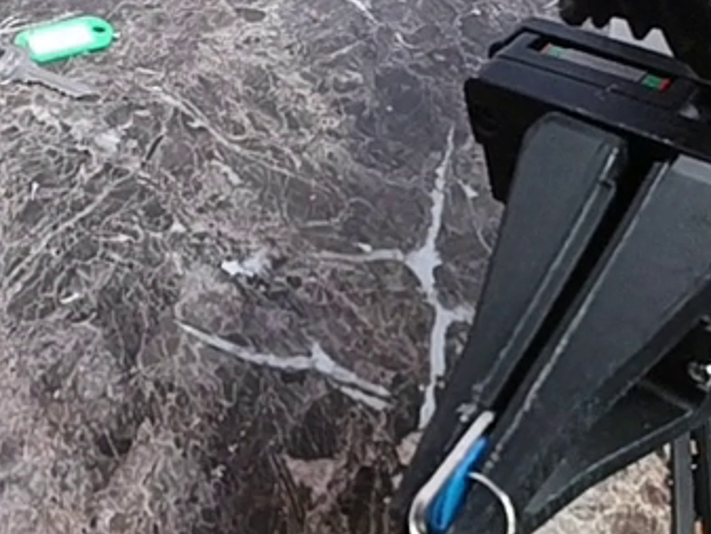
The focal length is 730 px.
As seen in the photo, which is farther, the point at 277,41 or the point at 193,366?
the point at 277,41

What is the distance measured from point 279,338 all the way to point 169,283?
0.133ft

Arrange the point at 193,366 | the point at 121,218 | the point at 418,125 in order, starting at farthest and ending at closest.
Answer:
the point at 418,125 → the point at 121,218 → the point at 193,366

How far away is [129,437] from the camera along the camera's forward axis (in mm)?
195

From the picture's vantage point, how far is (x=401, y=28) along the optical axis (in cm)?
40.9

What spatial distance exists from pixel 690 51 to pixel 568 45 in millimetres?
50

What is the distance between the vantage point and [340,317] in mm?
248

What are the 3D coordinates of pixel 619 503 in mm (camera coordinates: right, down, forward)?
(88, 82, 227)

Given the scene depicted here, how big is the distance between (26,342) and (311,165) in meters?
0.14

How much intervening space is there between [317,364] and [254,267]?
0.04m

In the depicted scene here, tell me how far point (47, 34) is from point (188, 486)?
0.21 meters

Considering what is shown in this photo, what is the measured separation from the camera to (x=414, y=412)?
231 millimetres

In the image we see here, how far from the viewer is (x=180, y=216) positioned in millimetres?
257

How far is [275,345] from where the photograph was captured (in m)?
0.23

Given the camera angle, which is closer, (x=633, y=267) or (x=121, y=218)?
(x=633, y=267)

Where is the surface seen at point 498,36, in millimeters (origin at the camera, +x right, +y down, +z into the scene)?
(90, -149, 445)

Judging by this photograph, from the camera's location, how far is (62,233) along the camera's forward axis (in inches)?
9.21

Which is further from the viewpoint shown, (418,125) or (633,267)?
(418,125)

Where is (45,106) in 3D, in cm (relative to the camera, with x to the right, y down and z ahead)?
(-12.7, -6.3, 27.2)

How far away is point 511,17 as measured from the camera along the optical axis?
18.70 inches

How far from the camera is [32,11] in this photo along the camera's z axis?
0.31 m

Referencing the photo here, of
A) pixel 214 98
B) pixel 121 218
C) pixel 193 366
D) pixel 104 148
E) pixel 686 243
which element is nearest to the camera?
pixel 686 243

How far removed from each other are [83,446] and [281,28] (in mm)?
251
